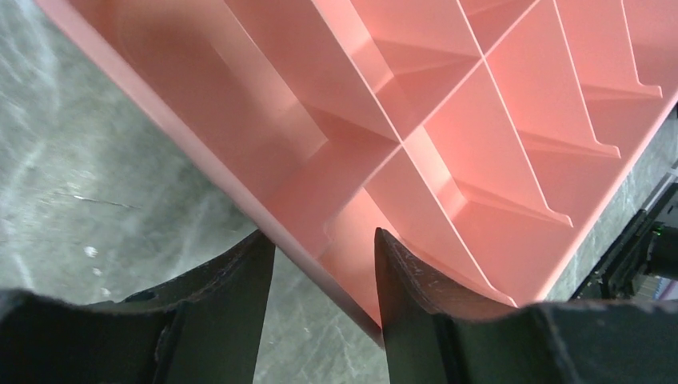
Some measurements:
Distance from the end of the fingers to the pink tray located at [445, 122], please. Roughly is fine.
11 cm.

